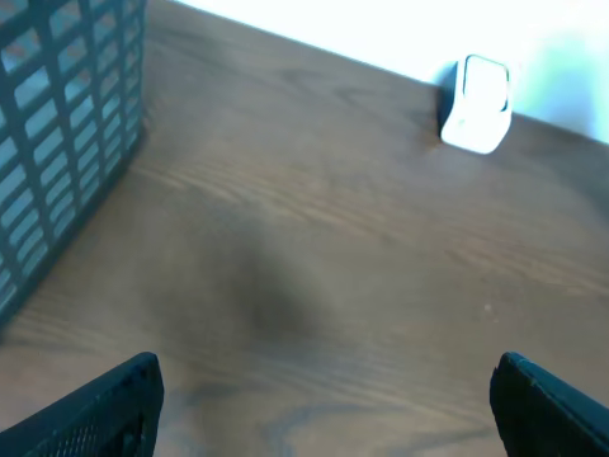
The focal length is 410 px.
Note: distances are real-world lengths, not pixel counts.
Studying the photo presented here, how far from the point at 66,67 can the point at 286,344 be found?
0.268 metres

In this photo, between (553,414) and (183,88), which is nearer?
(553,414)

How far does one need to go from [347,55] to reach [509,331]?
486 mm

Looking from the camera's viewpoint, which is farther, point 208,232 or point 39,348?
point 208,232

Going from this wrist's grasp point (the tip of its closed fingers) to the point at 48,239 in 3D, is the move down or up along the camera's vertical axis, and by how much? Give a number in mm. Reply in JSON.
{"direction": "up", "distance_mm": 26}

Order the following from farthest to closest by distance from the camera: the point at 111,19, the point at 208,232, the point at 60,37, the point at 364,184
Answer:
the point at 364,184 → the point at 208,232 → the point at 111,19 → the point at 60,37

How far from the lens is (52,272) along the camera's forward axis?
14.30 inches

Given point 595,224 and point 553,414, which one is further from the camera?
point 595,224

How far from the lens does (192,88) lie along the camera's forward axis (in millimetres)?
537

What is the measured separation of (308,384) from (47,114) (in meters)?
0.279

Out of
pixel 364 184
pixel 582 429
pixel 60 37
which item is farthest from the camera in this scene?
pixel 364 184

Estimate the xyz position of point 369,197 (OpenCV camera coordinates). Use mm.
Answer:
(81, -38, 504)

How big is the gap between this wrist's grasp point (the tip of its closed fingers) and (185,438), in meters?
0.271

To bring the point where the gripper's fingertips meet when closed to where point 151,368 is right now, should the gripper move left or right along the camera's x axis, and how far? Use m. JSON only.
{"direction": "left", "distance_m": 0.039}

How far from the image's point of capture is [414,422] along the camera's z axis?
1.186 ft

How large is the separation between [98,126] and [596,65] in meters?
0.715

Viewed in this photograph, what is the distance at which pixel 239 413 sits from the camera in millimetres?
335

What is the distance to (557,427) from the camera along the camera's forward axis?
0.223 feet

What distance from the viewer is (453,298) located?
448 mm

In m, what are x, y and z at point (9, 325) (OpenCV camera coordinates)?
(-0.231, 0.076, 0.332)

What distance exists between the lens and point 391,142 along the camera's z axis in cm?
57.3

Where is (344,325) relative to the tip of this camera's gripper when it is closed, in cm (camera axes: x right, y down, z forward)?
(3.6, 6.0, 30.5)

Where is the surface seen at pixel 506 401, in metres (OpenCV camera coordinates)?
(0.044, 0.037, 0.086)

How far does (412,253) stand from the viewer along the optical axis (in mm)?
471

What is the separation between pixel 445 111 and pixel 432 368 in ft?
1.308

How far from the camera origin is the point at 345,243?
45.7 cm

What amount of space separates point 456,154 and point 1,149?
0.536 metres
